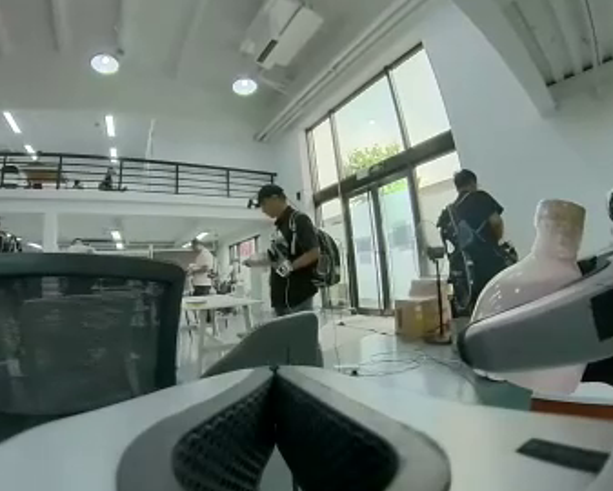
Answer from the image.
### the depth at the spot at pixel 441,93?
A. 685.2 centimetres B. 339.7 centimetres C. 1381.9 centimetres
B

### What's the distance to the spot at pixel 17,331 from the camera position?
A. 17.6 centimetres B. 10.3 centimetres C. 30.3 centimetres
C

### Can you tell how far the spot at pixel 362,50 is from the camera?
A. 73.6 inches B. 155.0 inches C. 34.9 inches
B

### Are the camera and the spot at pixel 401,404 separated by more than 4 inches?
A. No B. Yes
A

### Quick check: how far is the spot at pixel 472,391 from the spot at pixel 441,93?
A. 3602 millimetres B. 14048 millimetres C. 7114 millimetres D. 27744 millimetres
A

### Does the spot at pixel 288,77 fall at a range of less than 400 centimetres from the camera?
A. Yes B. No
B

